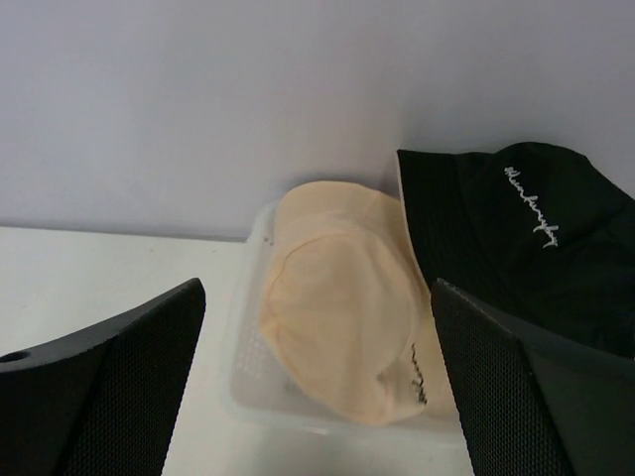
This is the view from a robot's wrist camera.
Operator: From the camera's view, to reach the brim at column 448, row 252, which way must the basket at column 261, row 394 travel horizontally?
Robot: right
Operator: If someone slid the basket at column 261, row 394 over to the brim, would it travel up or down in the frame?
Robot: up
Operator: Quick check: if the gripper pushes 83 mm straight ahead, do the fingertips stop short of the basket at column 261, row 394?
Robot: no
